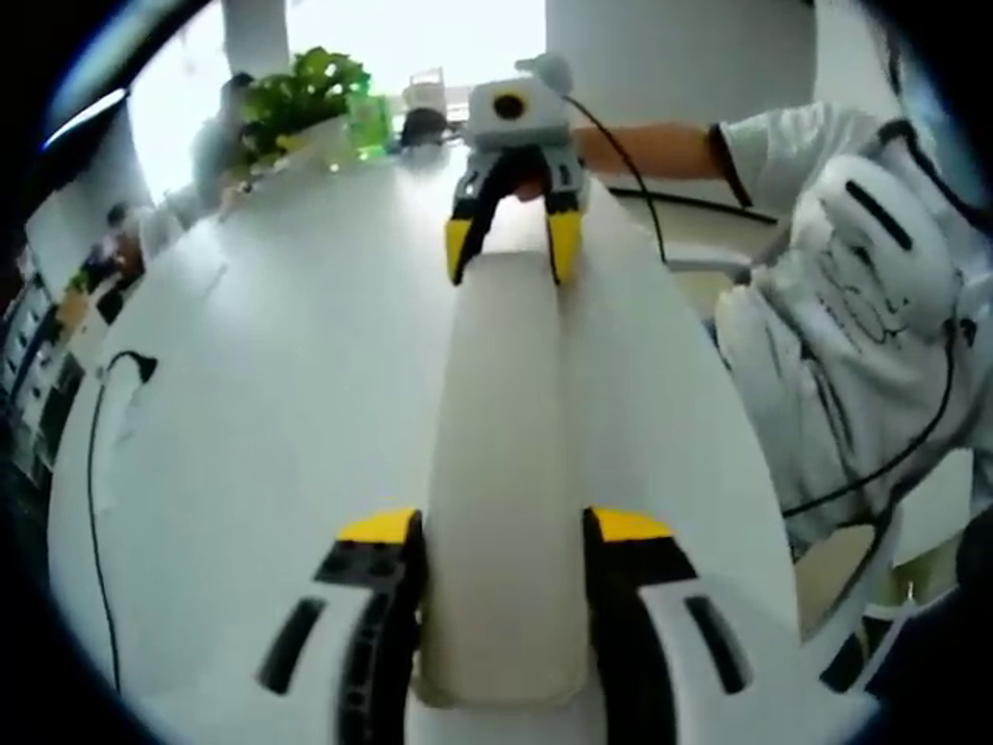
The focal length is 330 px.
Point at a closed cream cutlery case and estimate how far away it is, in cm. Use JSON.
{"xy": [505, 450], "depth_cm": 12.2}
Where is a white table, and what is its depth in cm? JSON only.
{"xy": [264, 404], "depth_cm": 18.6}
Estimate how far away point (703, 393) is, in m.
0.18
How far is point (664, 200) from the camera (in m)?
2.06
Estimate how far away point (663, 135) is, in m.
0.28
